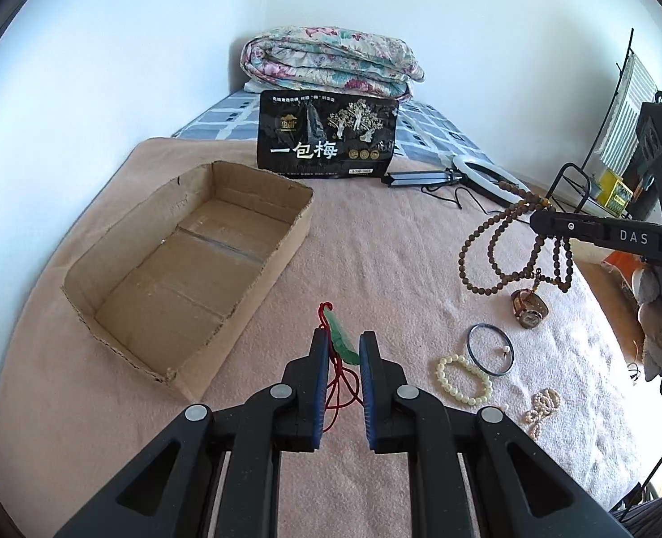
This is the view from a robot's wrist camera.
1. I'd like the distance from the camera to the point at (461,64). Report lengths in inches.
approx. 46 inches
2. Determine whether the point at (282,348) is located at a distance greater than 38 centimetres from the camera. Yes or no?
no
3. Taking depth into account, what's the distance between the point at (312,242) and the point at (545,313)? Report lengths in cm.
approx. 34 centimetres
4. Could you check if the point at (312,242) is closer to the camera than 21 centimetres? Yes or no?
no
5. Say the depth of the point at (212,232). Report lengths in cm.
approx. 32 centimetres
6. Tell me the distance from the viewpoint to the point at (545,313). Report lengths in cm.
approx. 30 centimetres
